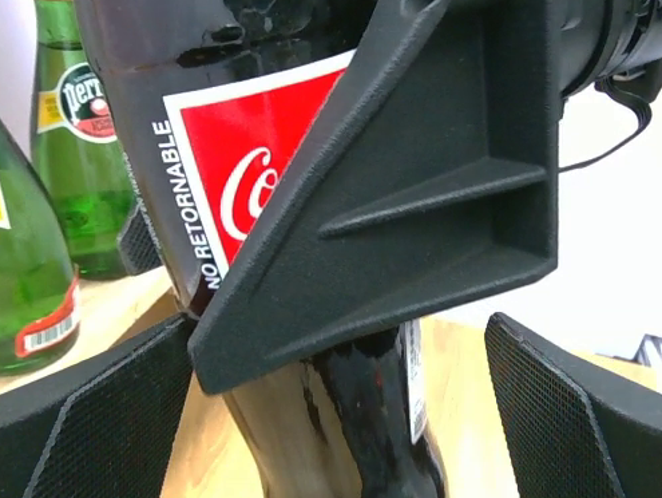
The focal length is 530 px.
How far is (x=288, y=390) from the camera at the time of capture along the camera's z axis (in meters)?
0.129

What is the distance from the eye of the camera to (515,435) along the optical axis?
0.394 ft

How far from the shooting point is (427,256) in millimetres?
115

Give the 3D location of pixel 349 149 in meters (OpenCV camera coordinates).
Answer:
(0.004, -0.018, 0.097)

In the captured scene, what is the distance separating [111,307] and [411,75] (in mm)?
295

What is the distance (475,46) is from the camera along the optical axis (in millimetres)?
105

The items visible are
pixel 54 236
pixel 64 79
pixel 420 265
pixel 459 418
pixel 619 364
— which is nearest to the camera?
pixel 420 265

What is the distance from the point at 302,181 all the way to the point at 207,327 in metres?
0.032

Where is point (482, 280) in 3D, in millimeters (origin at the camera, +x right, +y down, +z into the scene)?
(33, 7, 114)

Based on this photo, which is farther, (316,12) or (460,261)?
(460,261)

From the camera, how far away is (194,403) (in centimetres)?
54.6

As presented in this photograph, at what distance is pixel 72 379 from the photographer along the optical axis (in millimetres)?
98

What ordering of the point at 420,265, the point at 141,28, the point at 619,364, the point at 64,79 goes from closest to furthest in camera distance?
the point at 141,28, the point at 420,265, the point at 64,79, the point at 619,364

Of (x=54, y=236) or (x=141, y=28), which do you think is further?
(x=54, y=236)

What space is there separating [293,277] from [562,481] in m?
0.062

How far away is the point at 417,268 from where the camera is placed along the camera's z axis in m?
0.115

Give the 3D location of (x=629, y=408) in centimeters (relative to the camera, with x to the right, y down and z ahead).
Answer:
(4.6, 2.4, 7.7)

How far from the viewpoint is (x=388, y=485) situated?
14.8cm

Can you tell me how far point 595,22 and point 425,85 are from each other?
69mm

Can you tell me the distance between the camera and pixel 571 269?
65.6 centimetres

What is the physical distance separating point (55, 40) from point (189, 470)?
1.208 feet

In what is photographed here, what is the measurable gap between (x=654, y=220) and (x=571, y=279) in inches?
4.78

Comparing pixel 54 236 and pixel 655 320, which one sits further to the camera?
pixel 655 320
